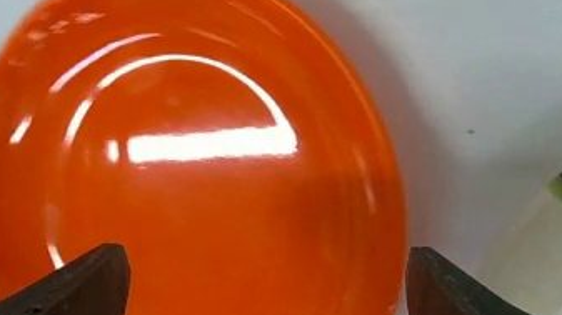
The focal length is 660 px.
### Tell me the gap between the fingertips and the orange plate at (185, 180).
6.6 cm

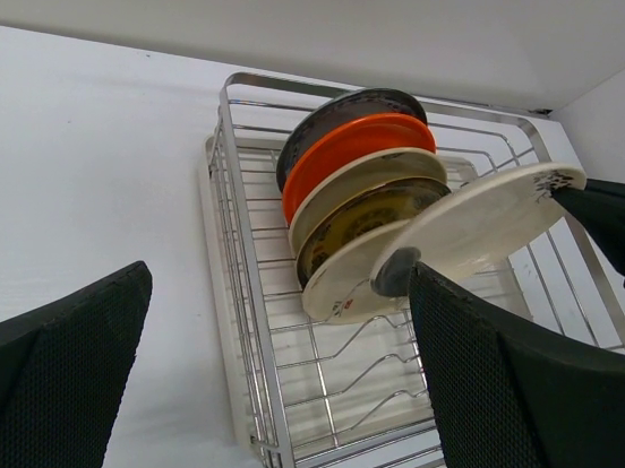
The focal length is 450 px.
### Tell me the gap between the fingertips and the pale plate at (368, 182).
20.9 cm

